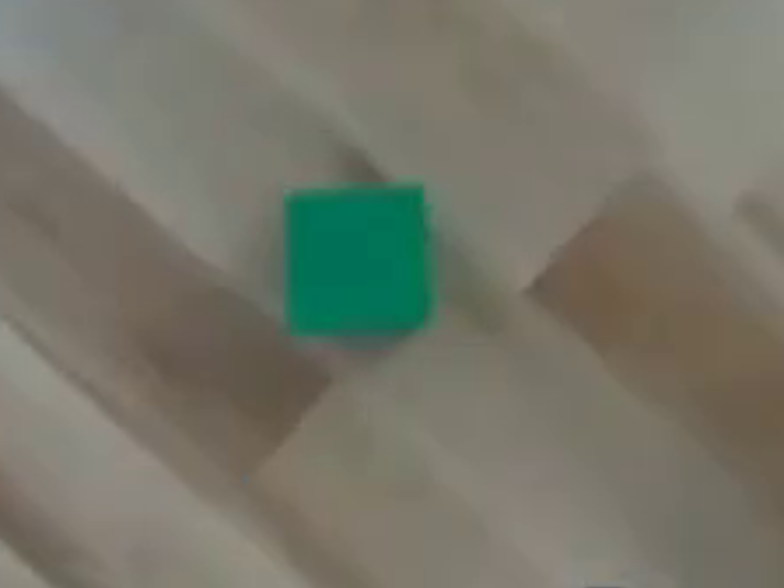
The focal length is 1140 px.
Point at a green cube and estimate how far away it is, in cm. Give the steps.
Pixel: (362, 288)
Endpoints: (360, 190), (360, 334)
Apparent span = 334 - 190 = 144 px
Actual span ≈ 3.0 cm
Depth = focal length · actual span / apparent span = 1140 · 3.0 / 144 = 23.8 cm
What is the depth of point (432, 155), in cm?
26.1
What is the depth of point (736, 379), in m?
0.257
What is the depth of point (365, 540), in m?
0.275
